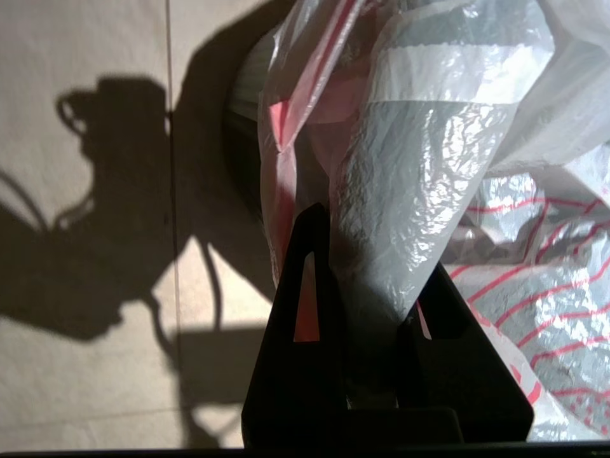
Prompt: Can you tell me whether the point at [256, 312] or the point at [4, 151] is closer to the camera?
Response: the point at [4, 151]

Prompt: Where along the depth axis is the point at [40, 33], counting from the camera?
Response: approx. 33.4 cm

Prompt: Find the distance between the point at [134, 126] and the camera.
Response: approx. 36.4 cm

Prompt: The point at [23, 429] closer than 90 cm to the lens? Answer yes or no.
Response: yes

Prompt: depth of the point at [207, 121]
Response: approx. 37.7 cm

Prompt: Is the point at [86, 301] at less than 20 cm from the camera? Answer yes or no.
Response: no

